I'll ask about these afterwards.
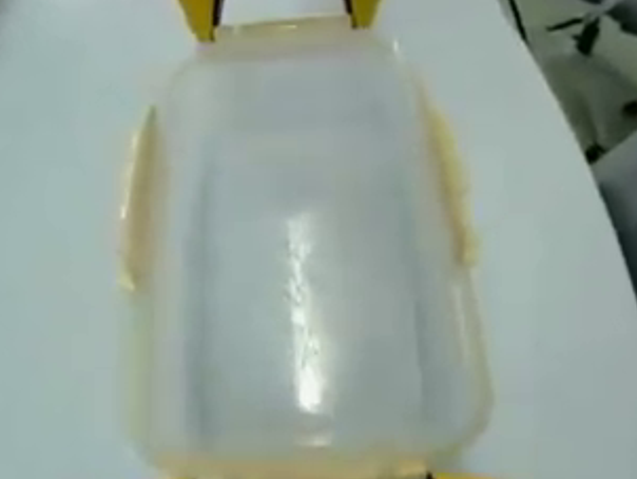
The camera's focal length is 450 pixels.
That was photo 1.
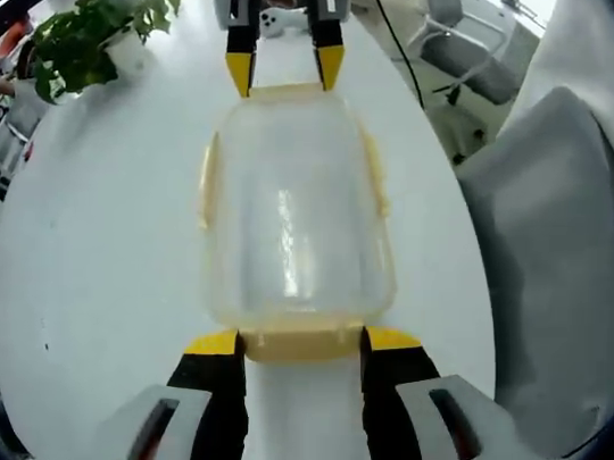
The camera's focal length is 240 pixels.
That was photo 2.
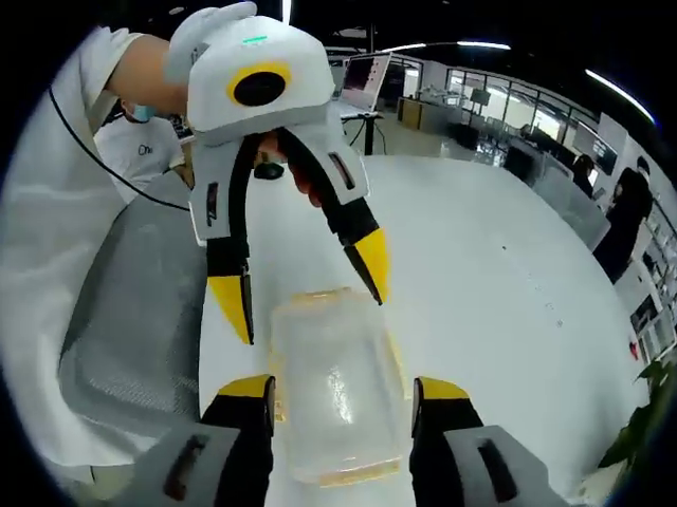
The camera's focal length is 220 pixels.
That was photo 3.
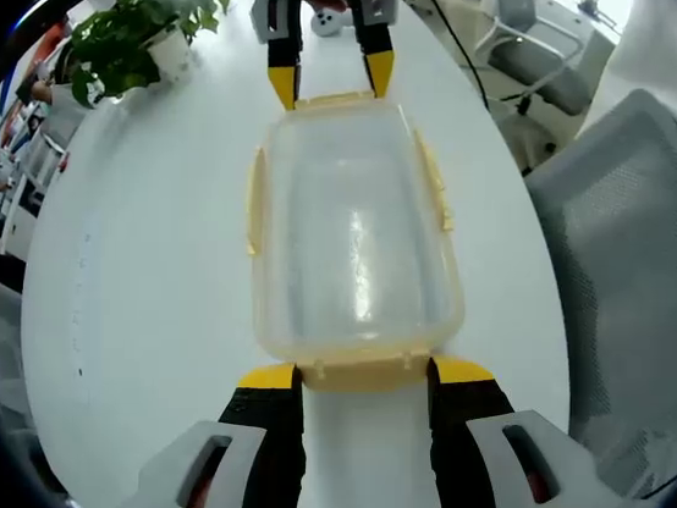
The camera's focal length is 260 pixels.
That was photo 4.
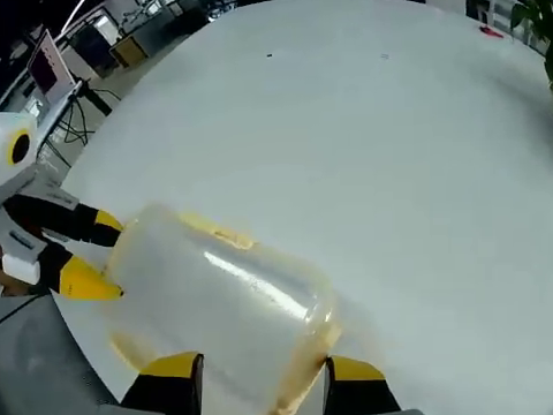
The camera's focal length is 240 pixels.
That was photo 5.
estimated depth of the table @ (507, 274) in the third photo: 0.340 m.
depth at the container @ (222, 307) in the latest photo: 0.194 m.
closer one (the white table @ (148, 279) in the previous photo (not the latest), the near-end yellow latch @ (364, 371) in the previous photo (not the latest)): The near-end yellow latch.
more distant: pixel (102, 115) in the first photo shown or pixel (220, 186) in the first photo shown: Pixel (102, 115) in the first photo shown.
